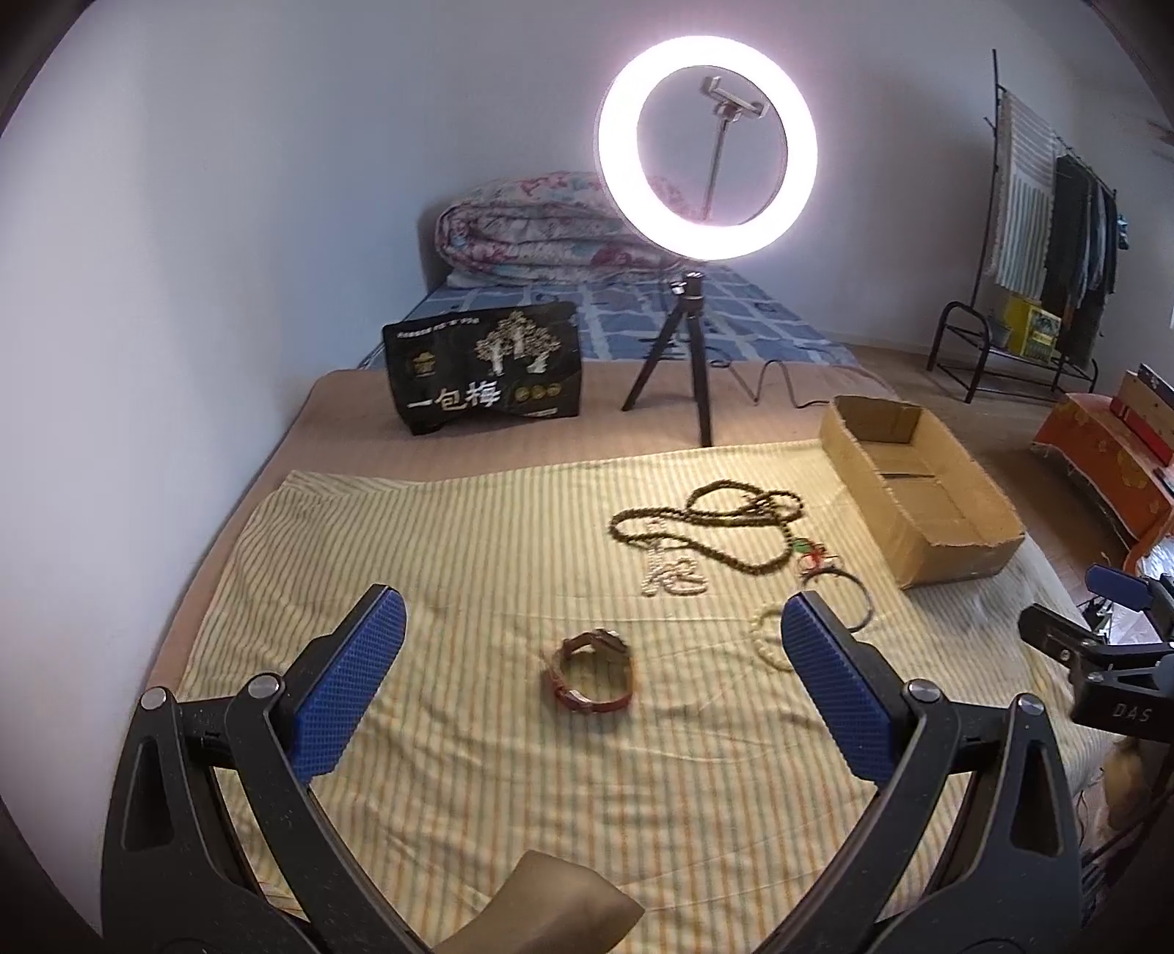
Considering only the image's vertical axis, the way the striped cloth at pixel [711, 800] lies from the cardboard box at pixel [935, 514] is down.
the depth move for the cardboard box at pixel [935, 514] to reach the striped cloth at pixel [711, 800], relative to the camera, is closer
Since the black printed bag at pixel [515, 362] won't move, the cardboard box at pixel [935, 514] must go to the left in the image to meet it.
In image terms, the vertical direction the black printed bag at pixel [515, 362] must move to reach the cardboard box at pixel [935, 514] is down.
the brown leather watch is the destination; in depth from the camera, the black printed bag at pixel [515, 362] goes closer
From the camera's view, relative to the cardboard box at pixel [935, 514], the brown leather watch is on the left.
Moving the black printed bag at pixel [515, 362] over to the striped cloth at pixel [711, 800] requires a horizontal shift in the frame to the right.
